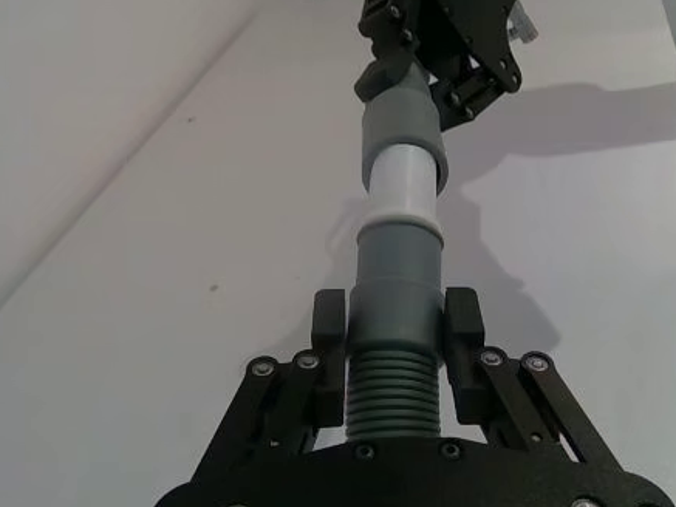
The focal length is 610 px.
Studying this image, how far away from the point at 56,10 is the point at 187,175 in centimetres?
16.1

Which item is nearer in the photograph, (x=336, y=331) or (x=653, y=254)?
(x=336, y=331)

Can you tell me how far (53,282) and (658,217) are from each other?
41.1 centimetres

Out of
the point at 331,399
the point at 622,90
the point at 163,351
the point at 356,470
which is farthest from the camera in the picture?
the point at 622,90

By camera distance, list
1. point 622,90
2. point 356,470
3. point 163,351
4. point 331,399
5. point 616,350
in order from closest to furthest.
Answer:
point 356,470
point 331,399
point 616,350
point 163,351
point 622,90

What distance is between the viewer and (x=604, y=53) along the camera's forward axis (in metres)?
0.550

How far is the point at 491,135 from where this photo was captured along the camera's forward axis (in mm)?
479

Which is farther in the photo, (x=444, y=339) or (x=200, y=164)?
(x=200, y=164)

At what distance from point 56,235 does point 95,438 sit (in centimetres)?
22.5

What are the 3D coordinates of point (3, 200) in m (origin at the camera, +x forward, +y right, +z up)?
(0.442, -0.236, 0.038)

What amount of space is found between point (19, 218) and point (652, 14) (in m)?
0.610

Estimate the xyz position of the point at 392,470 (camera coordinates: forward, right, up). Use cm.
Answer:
(12.4, 1.1, -4.4)

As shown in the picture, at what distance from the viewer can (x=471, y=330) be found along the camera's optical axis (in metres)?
0.167

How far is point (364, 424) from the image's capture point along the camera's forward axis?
157mm

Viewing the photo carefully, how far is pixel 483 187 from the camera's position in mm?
430

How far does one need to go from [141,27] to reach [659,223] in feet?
1.605

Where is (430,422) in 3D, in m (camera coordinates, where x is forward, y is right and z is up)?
(0.161, 0.025, -0.045)

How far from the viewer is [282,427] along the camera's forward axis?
0.480 ft

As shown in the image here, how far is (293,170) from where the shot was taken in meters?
0.500

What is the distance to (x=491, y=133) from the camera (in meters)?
0.481

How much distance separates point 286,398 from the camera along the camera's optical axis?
153 millimetres

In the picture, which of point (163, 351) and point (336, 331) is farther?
point (163, 351)

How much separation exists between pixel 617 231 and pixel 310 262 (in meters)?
0.198
